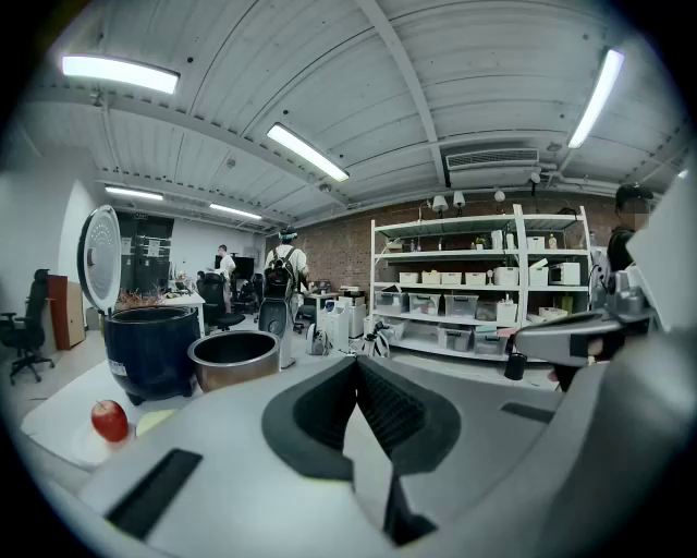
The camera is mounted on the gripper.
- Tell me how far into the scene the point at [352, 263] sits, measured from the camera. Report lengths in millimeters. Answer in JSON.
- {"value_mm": 3458}
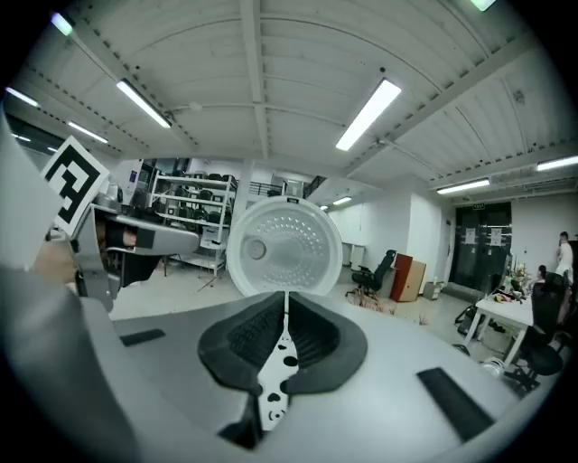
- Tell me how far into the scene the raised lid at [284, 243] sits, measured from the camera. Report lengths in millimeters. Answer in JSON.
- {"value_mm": 312}
